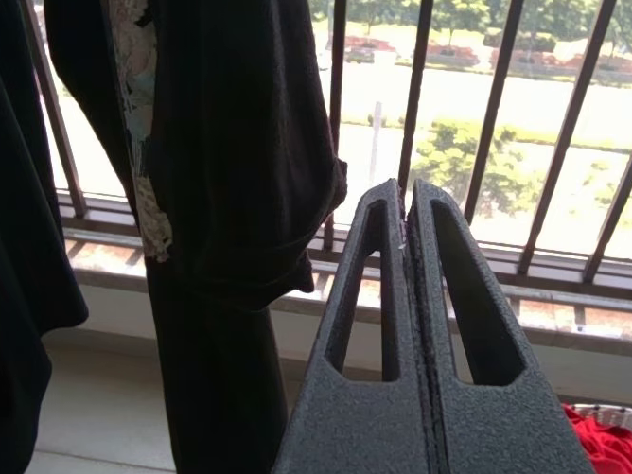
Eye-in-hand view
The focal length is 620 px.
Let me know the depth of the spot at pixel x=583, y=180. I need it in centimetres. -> 107.4 centimeters.
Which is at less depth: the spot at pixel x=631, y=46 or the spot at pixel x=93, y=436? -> The spot at pixel x=631, y=46.
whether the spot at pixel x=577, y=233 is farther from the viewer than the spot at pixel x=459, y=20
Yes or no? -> Yes.
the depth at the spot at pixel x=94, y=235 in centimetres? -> 129.9 centimeters.
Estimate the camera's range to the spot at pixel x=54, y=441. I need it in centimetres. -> 129.6 centimeters.
